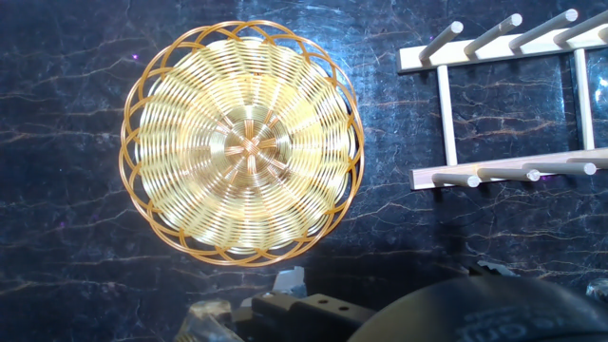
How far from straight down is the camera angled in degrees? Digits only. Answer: 1
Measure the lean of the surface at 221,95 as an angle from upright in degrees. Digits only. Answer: 81
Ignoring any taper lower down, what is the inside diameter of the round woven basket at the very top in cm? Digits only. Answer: 21
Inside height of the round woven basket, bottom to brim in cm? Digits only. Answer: 3
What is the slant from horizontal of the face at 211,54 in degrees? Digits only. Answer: 42
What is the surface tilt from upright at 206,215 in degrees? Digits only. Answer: 64
